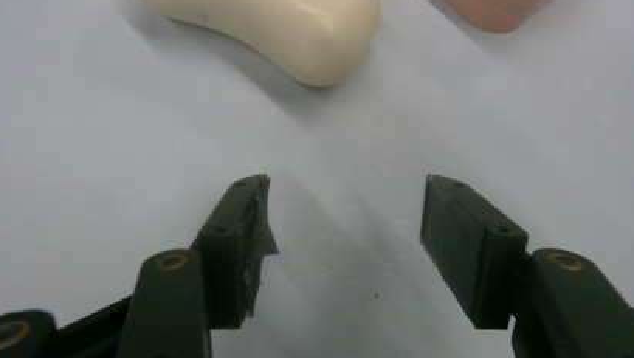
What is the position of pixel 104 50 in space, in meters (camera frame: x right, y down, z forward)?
(-0.082, -0.050, 0.129)

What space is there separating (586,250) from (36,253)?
0.674ft

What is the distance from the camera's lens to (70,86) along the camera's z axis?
0.408ft

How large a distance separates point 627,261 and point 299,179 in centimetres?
13.9

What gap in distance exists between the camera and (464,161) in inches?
5.49

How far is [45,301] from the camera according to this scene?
10.6cm

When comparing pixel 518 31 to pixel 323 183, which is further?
pixel 518 31

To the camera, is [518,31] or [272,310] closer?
[272,310]

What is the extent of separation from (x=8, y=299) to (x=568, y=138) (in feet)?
0.725

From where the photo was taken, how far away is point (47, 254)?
4.34 inches

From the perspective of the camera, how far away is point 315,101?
5.33 inches

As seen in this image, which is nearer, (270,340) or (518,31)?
(270,340)

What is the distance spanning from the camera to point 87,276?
11.0 cm

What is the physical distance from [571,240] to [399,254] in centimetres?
7.5

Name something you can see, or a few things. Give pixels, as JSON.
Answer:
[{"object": "soap bar", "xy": [272, 22]}, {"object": "dish", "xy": [499, 2]}]

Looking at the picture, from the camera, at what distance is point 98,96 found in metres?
0.125

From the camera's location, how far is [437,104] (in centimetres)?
14.4

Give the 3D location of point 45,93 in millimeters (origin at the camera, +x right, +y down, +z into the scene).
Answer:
(-100, -32, 123)
